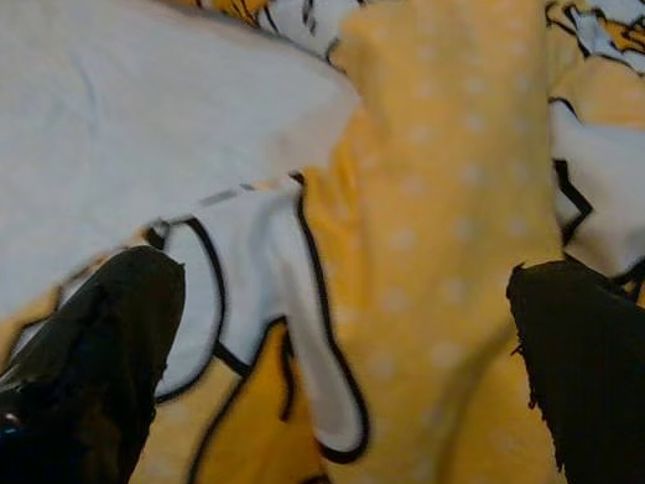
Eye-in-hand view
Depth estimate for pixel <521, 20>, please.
It's 28.1 cm away.
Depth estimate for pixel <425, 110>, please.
It's 23.6 cm away.
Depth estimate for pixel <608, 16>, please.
It's 40.8 cm away.
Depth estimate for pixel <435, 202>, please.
It's 21.5 cm away.
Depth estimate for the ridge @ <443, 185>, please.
It's 21.7 cm away.
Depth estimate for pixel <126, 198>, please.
It's 32.1 cm away.
